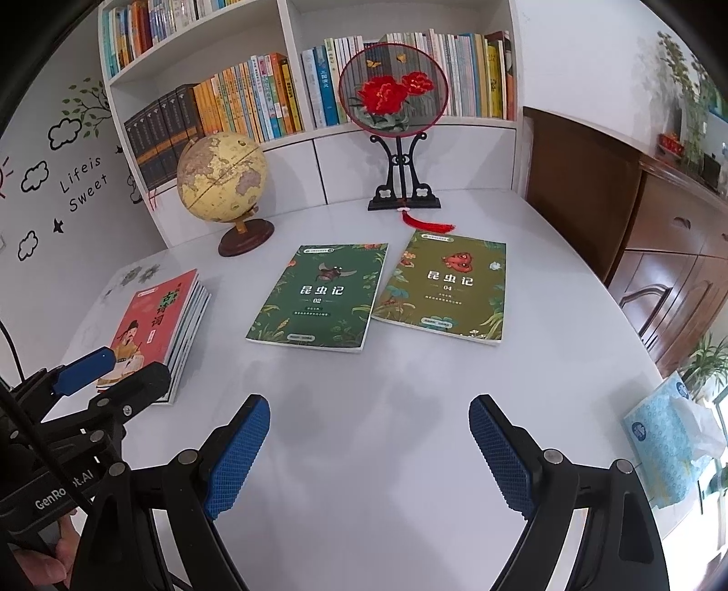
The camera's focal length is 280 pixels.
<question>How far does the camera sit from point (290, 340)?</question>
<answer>Looks like 352 mm.</answer>
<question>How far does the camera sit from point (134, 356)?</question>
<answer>Looks like 309 mm.</answer>
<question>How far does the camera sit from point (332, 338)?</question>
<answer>Looks like 343 mm.</answer>
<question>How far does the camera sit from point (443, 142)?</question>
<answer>Looks like 533 mm.</answer>
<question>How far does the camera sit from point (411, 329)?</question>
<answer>Looks like 343 mm.</answer>
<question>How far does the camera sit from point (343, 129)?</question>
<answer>Looks like 507 mm.</answer>
